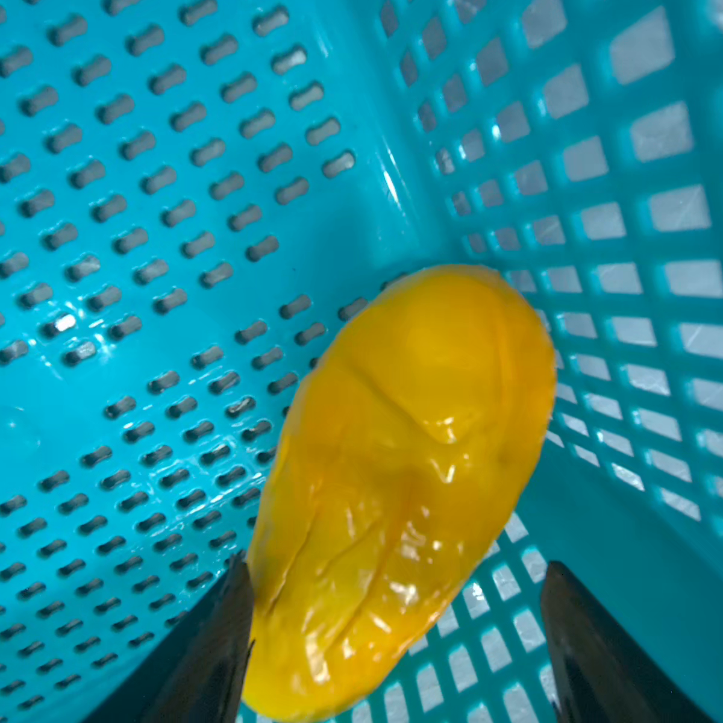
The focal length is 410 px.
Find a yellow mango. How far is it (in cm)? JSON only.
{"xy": [396, 488], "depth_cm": 8.6}
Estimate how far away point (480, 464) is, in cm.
8.8
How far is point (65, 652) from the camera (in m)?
0.144
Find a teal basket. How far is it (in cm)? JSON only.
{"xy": [83, 251], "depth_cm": 11.1}
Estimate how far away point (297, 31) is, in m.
0.105
